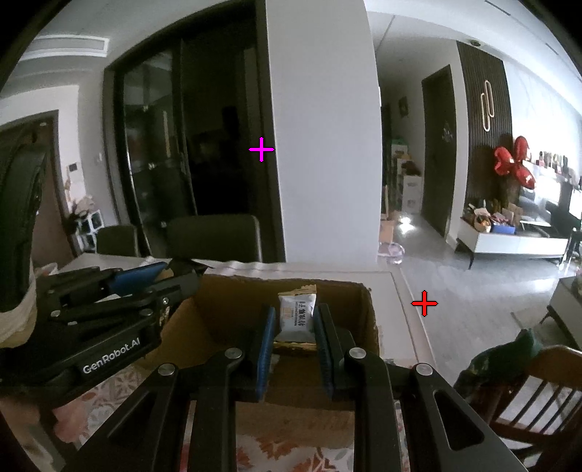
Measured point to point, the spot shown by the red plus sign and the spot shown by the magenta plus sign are 1.5 m apart.
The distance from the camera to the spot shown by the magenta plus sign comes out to 1.3 m.
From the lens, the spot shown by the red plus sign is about 1.4 m away.
